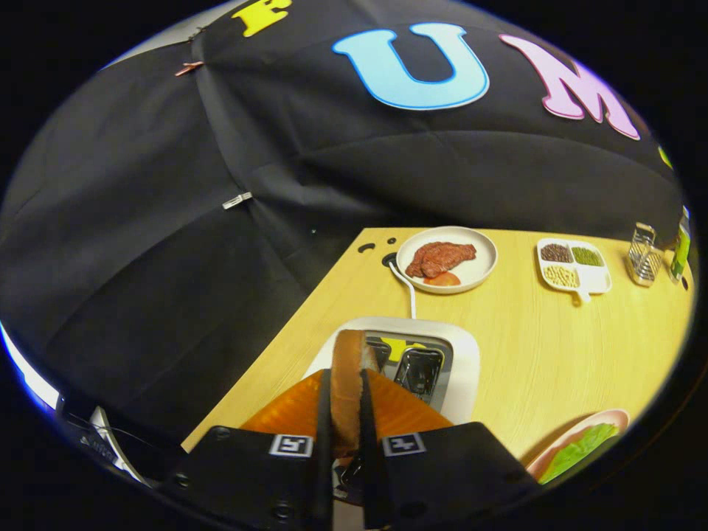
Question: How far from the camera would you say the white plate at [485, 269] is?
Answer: Roughly 15.7 inches from the viewpoint.

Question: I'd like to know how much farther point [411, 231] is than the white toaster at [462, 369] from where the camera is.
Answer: Depth difference is 19.2 inches.

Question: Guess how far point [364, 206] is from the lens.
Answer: It's about 26.5 inches away.

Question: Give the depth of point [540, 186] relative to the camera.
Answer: I'd say 15.5 inches.

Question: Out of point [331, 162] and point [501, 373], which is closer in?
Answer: I'd say point [501, 373].

